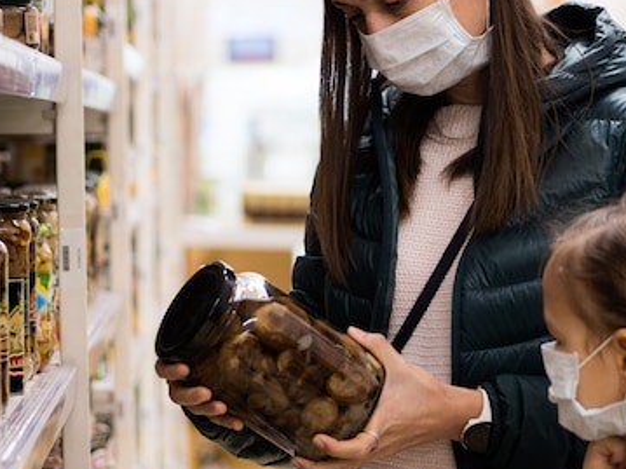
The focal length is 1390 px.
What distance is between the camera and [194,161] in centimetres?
709

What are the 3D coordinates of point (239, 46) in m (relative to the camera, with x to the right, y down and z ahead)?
(-0.63, -1.63, 12.09)

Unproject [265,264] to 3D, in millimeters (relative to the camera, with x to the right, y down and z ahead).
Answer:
(-192, 122, 5702)

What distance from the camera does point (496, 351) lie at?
1.78m

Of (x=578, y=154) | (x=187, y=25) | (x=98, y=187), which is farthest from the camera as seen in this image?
(x=187, y=25)

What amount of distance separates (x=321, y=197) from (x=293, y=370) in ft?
1.17

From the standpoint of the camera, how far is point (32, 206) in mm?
1963

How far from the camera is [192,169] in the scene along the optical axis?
23.1 ft

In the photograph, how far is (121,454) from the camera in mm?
2989

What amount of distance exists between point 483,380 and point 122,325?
4.61 feet

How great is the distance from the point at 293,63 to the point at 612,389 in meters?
10.9

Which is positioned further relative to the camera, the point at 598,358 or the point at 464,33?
the point at 464,33

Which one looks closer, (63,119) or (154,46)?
(63,119)

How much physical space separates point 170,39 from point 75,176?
3086 mm

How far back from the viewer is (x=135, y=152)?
371 cm

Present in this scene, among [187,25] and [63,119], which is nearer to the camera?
[63,119]

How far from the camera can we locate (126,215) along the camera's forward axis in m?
3.07

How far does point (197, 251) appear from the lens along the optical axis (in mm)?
5723

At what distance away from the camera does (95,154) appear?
304cm

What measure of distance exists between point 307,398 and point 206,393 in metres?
0.12

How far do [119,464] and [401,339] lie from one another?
133 centimetres

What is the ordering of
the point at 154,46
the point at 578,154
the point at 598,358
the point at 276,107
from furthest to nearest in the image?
the point at 276,107
the point at 154,46
the point at 578,154
the point at 598,358

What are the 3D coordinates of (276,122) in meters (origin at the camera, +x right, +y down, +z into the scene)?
(-0.30, -0.93, 11.63)
